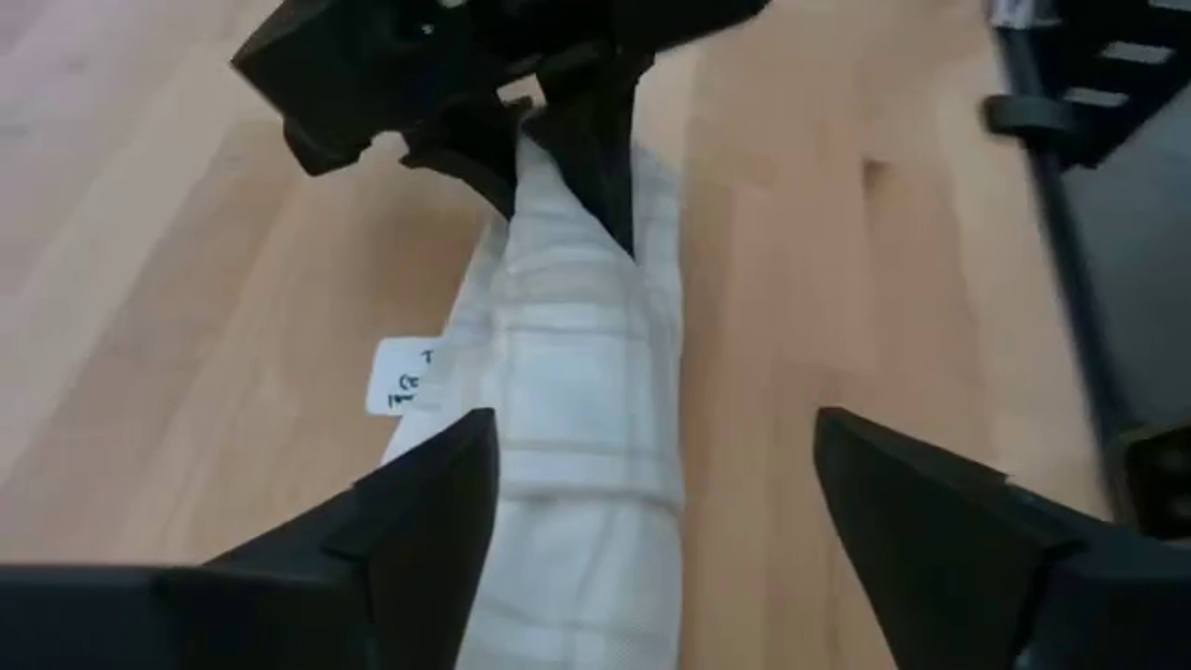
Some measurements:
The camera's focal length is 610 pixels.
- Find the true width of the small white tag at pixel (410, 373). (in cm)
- 2.1 centimetres
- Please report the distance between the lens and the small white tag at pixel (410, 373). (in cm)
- About 24.8 centimetres.
